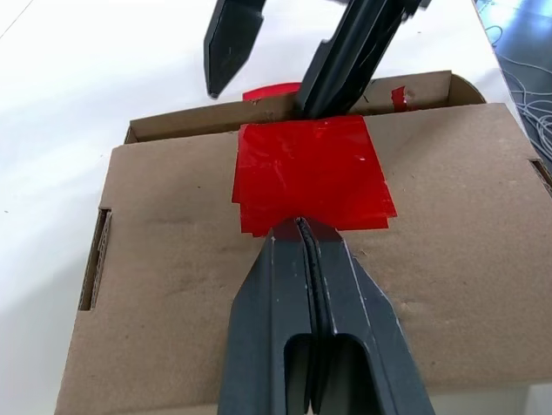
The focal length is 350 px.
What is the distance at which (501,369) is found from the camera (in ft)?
0.26

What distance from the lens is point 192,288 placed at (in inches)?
3.85

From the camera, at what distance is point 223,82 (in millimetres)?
150

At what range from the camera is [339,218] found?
0.347ft

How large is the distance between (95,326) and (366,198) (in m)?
0.09

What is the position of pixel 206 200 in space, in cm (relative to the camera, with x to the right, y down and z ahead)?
(-2.3, -0.2, 11.4)

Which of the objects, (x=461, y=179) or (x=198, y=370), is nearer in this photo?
(x=198, y=370)

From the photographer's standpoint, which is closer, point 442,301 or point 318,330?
point 318,330

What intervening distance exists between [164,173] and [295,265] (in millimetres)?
73

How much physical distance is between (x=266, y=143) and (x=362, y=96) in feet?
0.17

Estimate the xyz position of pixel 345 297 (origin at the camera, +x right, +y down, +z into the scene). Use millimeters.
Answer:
(13, 17, 63)

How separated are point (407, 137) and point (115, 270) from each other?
0.11 meters

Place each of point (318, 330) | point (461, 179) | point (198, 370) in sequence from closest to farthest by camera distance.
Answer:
point (318, 330) → point (198, 370) → point (461, 179)

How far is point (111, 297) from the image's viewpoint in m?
0.10

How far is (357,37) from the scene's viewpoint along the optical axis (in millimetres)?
119

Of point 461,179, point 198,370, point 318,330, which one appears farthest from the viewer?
point 461,179

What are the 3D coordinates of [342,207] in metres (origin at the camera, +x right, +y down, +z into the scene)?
(0.021, 0.000, 0.108)

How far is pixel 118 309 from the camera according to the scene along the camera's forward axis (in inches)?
3.76

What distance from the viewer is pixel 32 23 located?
31.8 cm

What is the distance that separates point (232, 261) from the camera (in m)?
0.10

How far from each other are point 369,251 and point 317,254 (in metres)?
0.03

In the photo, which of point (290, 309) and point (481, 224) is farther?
point (481, 224)

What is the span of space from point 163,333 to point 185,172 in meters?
0.06
